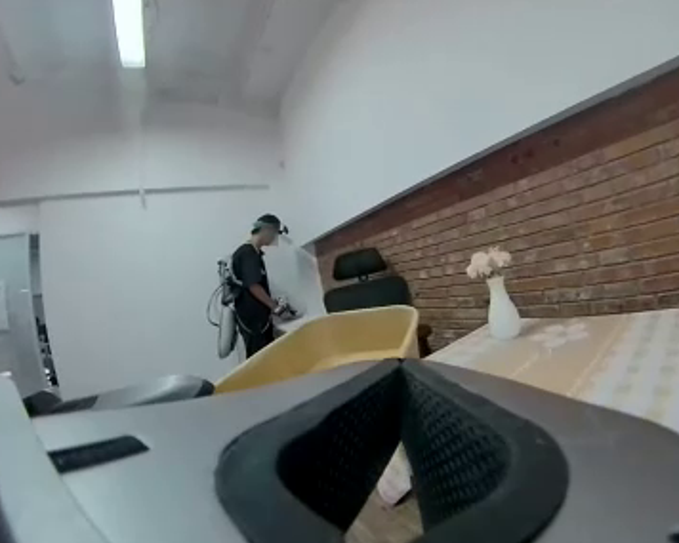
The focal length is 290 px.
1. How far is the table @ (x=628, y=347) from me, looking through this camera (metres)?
0.467 m
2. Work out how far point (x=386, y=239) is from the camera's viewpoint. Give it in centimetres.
194.7 cm
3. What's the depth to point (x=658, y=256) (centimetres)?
58.4 cm
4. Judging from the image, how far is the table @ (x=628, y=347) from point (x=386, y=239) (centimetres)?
157.7 cm
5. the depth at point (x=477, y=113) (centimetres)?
95.3 cm
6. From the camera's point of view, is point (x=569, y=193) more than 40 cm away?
yes
